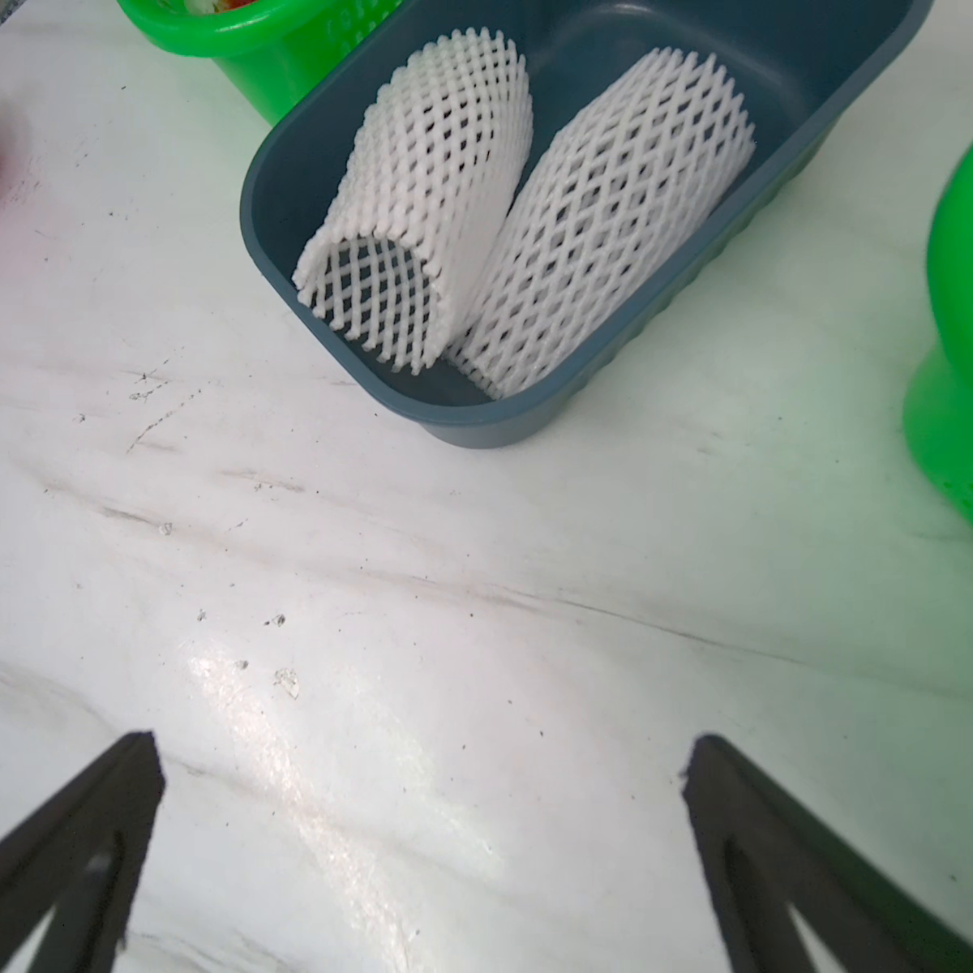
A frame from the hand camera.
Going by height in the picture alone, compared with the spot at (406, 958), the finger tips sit higher.
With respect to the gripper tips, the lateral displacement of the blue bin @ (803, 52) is 16.2 centimetres to the right.
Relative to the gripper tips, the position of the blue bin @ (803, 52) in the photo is higher.
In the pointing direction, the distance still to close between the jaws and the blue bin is 22.2 centimetres.
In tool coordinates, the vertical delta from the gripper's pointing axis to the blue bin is 13.2 centimetres up.
